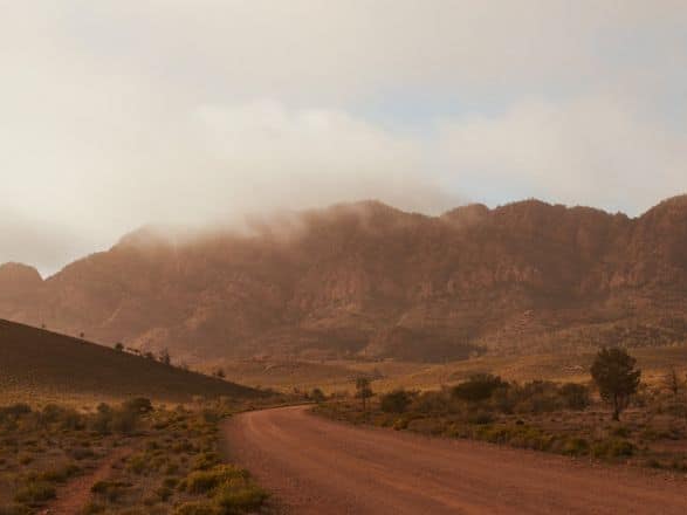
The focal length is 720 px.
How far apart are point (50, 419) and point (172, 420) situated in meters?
9.84

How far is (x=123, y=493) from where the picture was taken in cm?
2086

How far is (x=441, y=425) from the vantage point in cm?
4030

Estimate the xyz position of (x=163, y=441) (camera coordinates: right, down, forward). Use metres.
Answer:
(-9.78, 10.00, 39.08)

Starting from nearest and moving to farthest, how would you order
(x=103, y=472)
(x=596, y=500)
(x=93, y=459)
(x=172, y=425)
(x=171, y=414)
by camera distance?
1. (x=596, y=500)
2. (x=103, y=472)
3. (x=93, y=459)
4. (x=172, y=425)
5. (x=171, y=414)

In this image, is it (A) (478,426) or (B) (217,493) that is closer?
(B) (217,493)

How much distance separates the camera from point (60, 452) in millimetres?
34469

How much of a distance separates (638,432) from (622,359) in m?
22.6

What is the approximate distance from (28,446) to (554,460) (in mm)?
26745

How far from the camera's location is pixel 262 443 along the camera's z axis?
35.7 metres

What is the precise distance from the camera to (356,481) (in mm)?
21319

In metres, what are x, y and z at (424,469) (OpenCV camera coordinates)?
(2.61, 6.87, 23.43)

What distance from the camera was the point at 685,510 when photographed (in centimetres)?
1570

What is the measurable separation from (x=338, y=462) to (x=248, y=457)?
193 inches

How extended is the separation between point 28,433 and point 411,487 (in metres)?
36.3

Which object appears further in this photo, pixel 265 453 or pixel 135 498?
pixel 265 453

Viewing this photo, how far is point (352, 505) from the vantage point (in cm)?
1757

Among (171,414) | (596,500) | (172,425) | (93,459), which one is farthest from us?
(171,414)

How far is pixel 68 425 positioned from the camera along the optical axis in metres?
52.4

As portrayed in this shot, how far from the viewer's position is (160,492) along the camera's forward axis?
20.0 m

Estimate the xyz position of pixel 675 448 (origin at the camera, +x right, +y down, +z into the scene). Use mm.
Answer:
(12655, 7295, 27740)

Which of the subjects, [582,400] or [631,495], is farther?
[582,400]

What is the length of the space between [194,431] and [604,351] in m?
32.3
